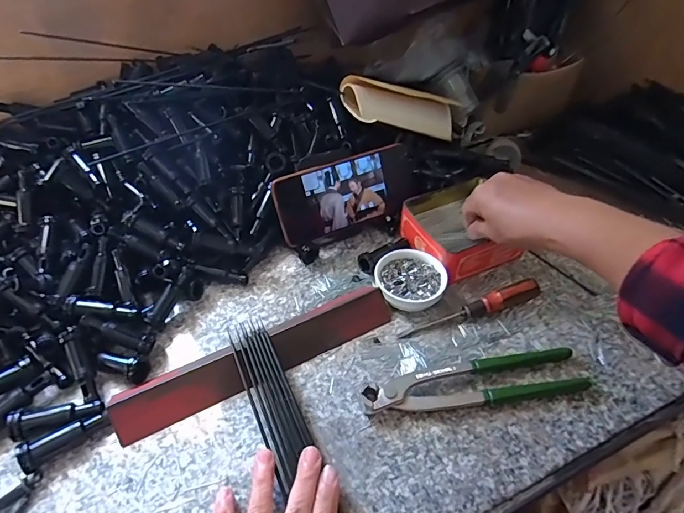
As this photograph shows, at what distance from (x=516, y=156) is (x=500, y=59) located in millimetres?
159

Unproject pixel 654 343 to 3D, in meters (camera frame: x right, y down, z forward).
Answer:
(0.245, 0.068, 0.337)

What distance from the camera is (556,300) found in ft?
1.481

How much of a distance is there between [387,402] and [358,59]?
0.531m

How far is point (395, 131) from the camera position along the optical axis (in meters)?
0.564

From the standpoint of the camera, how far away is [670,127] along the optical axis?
2.039 feet

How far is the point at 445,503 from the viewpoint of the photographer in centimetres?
31.3

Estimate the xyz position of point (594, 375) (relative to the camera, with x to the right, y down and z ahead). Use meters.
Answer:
(0.230, 0.109, 0.391)

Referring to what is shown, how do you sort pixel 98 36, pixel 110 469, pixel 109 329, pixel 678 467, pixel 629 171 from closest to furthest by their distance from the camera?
pixel 110 469 < pixel 109 329 < pixel 98 36 < pixel 629 171 < pixel 678 467

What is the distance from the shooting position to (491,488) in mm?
321

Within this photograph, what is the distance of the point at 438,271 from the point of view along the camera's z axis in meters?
0.447

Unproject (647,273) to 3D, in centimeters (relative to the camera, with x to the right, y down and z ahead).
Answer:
(22.1, 1.2, 31.1)

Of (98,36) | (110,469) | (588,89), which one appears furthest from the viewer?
(588,89)

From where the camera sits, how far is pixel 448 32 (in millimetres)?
669

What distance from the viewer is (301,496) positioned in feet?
0.953

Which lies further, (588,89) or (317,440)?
(588,89)

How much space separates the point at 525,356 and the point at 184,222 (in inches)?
15.27

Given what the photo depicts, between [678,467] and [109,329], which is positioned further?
[678,467]

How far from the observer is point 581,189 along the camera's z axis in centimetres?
63.5

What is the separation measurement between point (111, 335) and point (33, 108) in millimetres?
349

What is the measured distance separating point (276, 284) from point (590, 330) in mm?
325

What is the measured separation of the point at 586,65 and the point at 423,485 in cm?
83.7

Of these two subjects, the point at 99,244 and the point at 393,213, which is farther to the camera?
the point at 393,213
